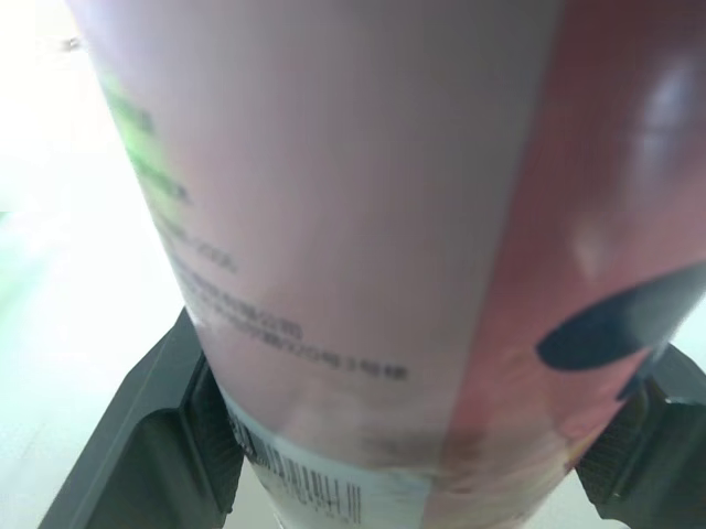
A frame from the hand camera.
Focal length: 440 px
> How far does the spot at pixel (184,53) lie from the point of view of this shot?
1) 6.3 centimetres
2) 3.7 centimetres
2) 3.7 centimetres
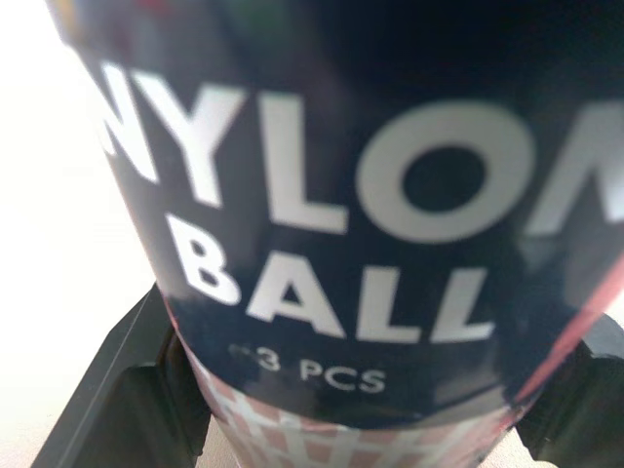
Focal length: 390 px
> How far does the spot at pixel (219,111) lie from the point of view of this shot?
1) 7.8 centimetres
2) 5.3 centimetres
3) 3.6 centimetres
3) 3.6 centimetres
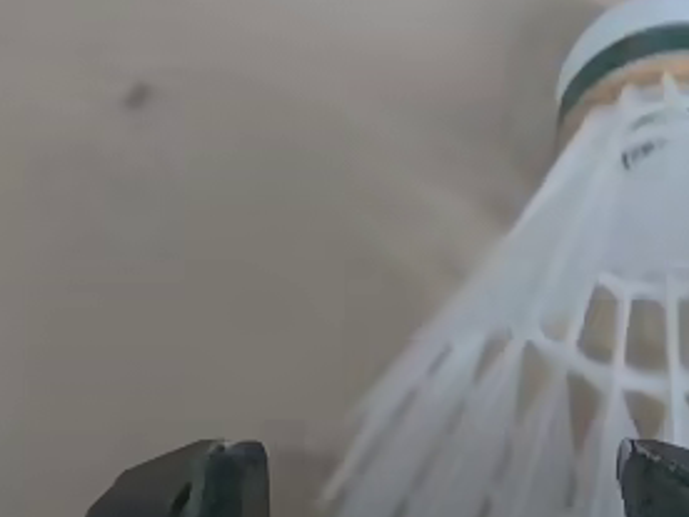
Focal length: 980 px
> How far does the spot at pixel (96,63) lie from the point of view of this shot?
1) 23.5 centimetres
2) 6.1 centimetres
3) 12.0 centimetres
3) 12.0 centimetres
